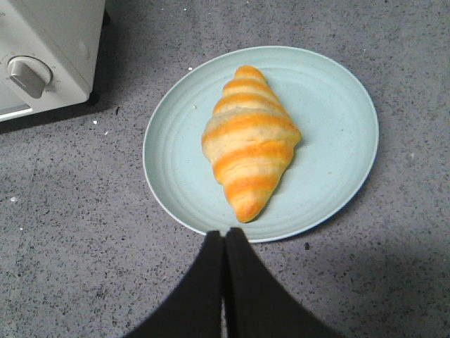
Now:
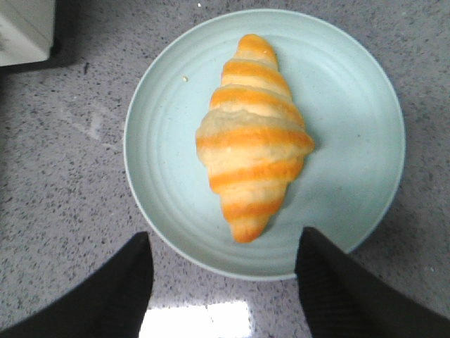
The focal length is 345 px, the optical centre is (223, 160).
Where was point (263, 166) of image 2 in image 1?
[255, 145]
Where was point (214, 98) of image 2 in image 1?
[215, 107]
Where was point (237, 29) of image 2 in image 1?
[234, 66]
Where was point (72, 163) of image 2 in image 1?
[101, 179]
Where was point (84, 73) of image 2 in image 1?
[116, 114]
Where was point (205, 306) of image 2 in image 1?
hidden
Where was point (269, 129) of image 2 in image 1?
[257, 114]
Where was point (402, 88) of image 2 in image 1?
[375, 92]
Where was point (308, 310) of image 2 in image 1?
on the gripper
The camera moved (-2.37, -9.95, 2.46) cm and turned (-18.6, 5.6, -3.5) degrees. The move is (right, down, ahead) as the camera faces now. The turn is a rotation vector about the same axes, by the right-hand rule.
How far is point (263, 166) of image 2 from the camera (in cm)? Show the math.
Match in image 1: (255, 145)
Lens distortion: small
With the camera's turn undone = (255, 145) rotated by (18.6, -5.6, 3.5) degrees = (226, 28)
Disparity in y = 28 − 166 = -138 px
Pixels from centre = 28 − 160 = -132 px
Depth = (focal length × move down − pixels from centre × move ahead) / disparity = (345 × (-9.95) − (-132) × 2.46) / (-138) = (-3432.75 − (-324.72)) / (-138) = -3108.03 / (-138) = 22.5 cm
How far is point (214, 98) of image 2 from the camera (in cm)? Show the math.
Match in image 1: (215, 107)
Lens distortion: small
With the camera's turn undone = (215, 107) rotated by (18.6, -5.6, 3.5) degrees = (185, -21)
Disparity in y = -21 − 98 = -119 px
Pixels from centre = -21 − 160 = -181 px
Depth = (focal length × move down − pixels from centre × move ahead) / disparity = (345 × (-9.95) − (-181) × 2.46) / (-119) = (-3432.75 − (-445.26)) / (-119) = -2987.49 / (-119) = 25.1 cm
